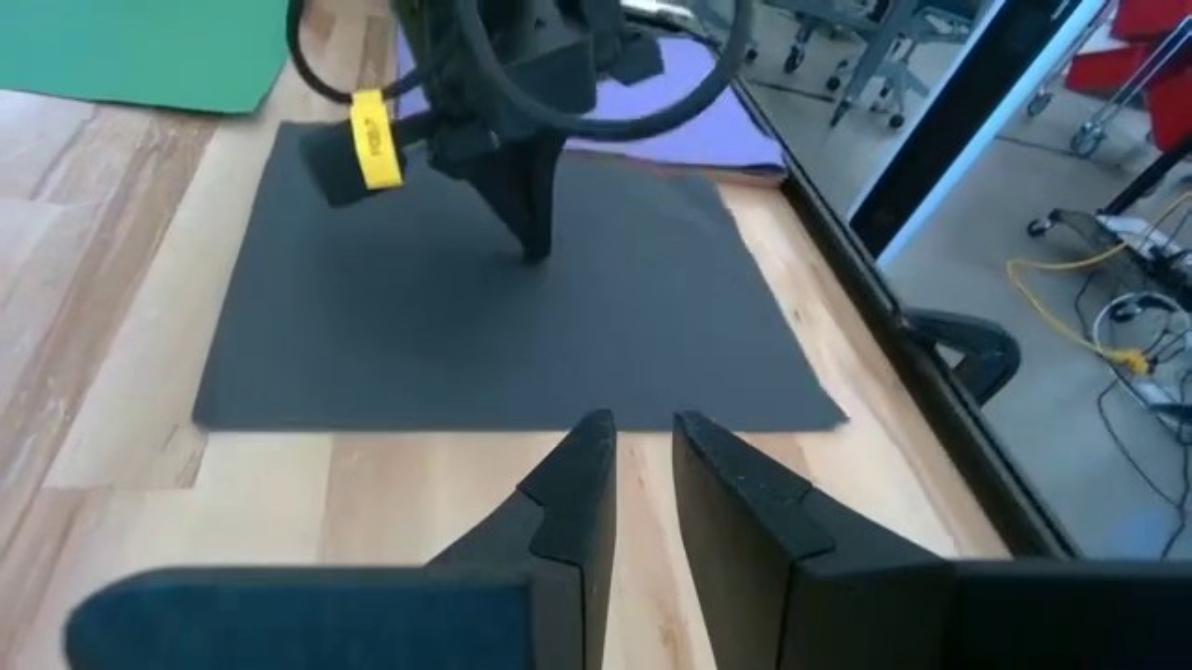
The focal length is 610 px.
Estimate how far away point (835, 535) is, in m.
0.064
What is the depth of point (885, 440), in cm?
32.7
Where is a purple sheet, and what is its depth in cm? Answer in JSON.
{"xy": [717, 140], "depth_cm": 49.1}
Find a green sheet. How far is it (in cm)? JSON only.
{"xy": [189, 54], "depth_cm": 39.4}
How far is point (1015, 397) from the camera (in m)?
1.772
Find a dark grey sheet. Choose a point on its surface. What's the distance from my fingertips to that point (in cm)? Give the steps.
Where the fingertips would meet: at (653, 442), depth ≈ 10.9 cm
Dark grey sheet: at (395, 328), depth ≈ 28.8 cm
Forward = object depth - fingertip depth = 28.8 - 10.9 = 17.9 cm
Right of the fingertips ≈ -10.4 cm
Down from the fingertips ≈ -2.4 cm
Straight-line distance = √(forward² + right² + down²) = √(17.9² + (-10.4)² + (-2.4)²) = 20.8 cm
